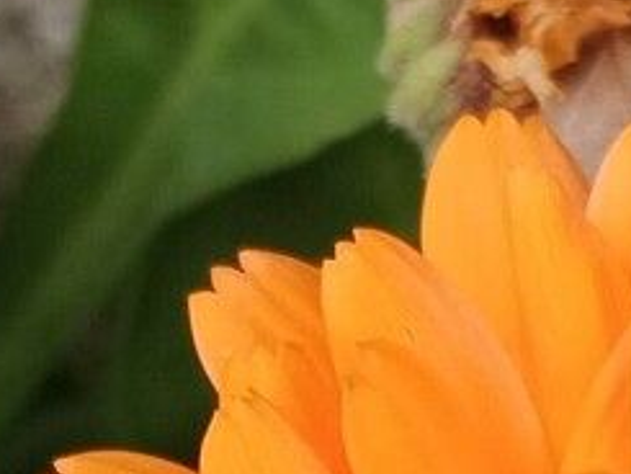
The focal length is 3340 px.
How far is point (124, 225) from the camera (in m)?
0.238
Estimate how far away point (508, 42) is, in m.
0.165
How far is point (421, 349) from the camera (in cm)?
15.3
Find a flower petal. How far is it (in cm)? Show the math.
Pixel: (526, 258)
Edges: (464, 119), (575, 421)
Span in pixels = √((575 − 464)² + (421 − 119)²) = 322 px
Physical span ≈ 1.5 cm
Depth = focal length × physical span / span in pixels = 3340 × 1.5 / 322 = 15.6 cm
